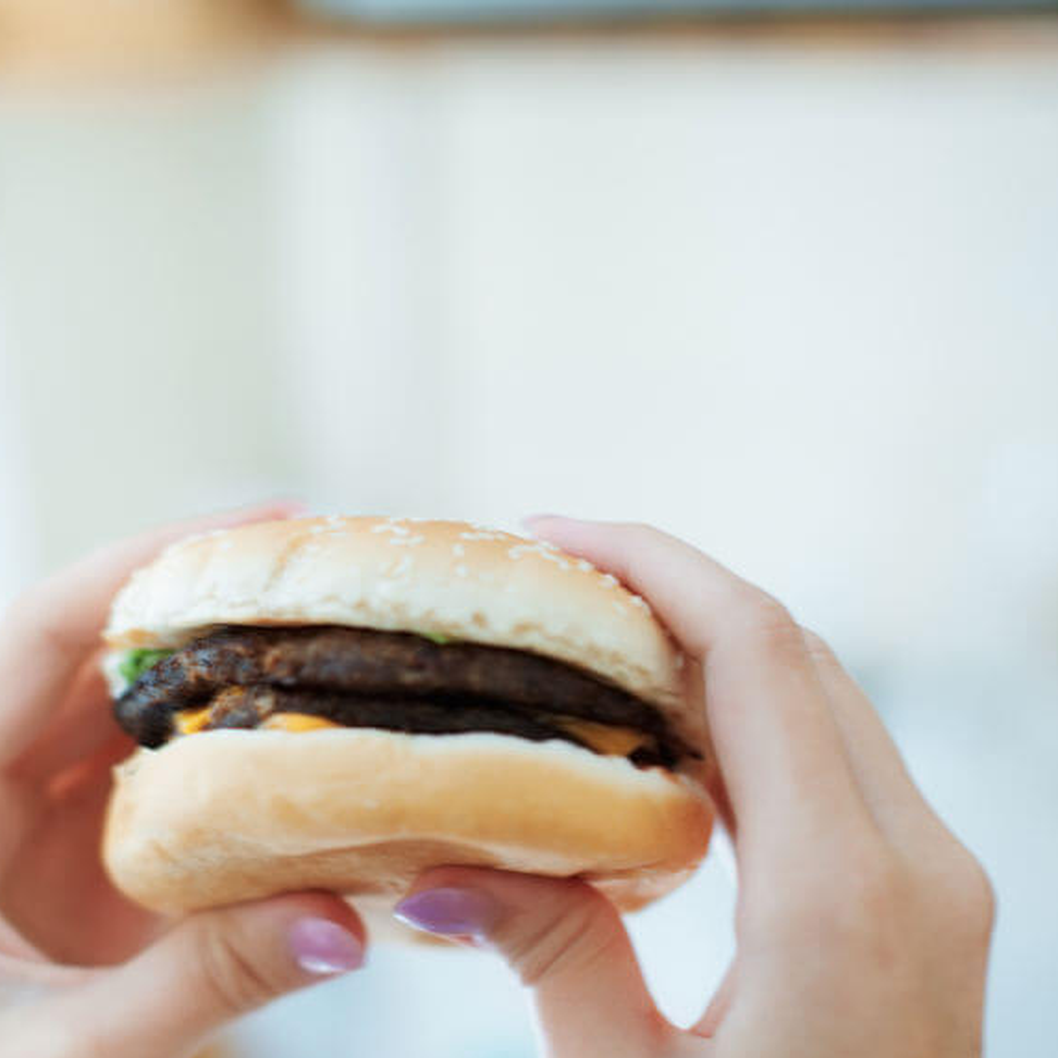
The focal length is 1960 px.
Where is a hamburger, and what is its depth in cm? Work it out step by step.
Pixel: (393, 718)
Edge pixels: (113, 703), (703, 731)
Apparent size = √((703 - 113)² + (731 - 703)²) = 591 px
Physical size ≈ 10.3 cm
Distance = focal length · physical size / apparent size = 1960 · 10.3 / 591 = 34.2 cm
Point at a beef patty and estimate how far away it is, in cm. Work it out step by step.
Pixel: (381, 687)
Edge pixels: (141, 674), (661, 713)
Apparent size = √((661 - 141)² + (713 - 674)²) = 521 px
Physical size ≈ 9.2 cm
Distance = focal length · physical size / apparent size = 1960 · 9.2 / 521 = 34.6 cm
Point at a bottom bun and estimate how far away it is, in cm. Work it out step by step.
Pixel: (393, 814)
Edge pixels: (108, 820), (707, 814)
Apparent size = √((707 - 108)² + (820 - 814)²) = 599 px
Physical size ≈ 10.0 cm
Distance = focal length · physical size / apparent size = 1960 · 10.0 / 599 = 32.7 cm
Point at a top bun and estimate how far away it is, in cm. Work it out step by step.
Pixel: (405, 596)
Edge pixels: (135, 574), (663, 631)
Apparent size = √((663 - 135)² + (631 - 574)²) = 531 px
Physical size ≈ 9.2 cm
Distance = focal length · physical size / apparent size = 1960 · 9.2 / 531 = 34.0 cm
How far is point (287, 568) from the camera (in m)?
0.347
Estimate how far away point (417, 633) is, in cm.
34.5
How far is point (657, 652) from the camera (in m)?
0.341
